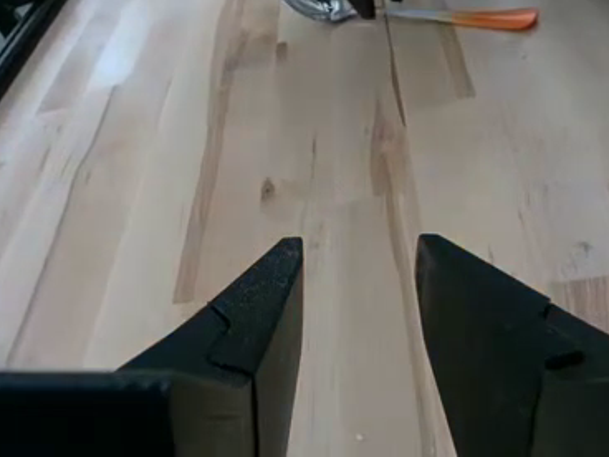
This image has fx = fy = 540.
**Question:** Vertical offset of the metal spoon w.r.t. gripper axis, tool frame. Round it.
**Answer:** Up by 0.03m.

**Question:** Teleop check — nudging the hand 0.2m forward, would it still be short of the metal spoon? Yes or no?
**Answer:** Yes.

